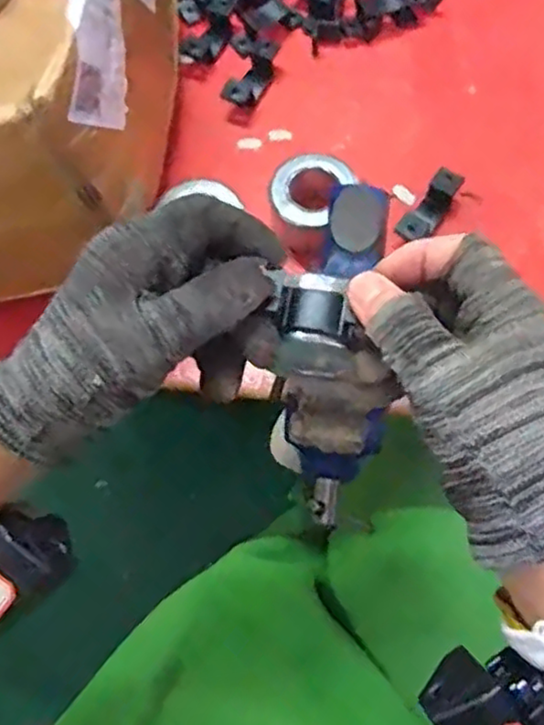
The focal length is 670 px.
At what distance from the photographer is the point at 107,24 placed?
1.206 feet

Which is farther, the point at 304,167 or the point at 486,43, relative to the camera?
the point at 486,43

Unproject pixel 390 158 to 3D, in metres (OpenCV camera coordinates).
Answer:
(0.092, -0.157, 0.509)

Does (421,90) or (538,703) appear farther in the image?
(421,90)

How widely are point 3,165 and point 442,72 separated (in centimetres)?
35.3

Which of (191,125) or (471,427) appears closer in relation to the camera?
(471,427)

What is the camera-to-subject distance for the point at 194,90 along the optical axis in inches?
21.15

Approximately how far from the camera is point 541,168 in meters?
0.503

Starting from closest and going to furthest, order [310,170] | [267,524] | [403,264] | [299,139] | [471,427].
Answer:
1. [471,427]
2. [403,264]
3. [310,170]
4. [299,139]
5. [267,524]

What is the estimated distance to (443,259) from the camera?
28.0 centimetres

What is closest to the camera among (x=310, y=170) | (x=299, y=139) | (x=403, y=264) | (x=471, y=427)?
(x=471, y=427)

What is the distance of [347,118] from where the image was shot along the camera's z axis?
1.712 feet

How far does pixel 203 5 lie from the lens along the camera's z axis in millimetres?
557

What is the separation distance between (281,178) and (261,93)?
0.361 feet

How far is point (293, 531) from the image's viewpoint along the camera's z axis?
61.3cm

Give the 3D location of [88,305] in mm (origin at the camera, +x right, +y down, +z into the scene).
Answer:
(-70, -22, 267)

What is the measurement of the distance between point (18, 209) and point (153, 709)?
13.89 inches

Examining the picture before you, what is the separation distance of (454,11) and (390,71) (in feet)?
0.283

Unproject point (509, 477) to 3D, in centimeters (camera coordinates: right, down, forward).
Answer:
(8.5, 4.1, 23.6)

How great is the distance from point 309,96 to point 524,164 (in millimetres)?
177

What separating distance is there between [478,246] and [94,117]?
21.9 centimetres

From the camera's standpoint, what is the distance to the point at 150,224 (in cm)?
27.8

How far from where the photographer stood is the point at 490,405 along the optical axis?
0.239 metres
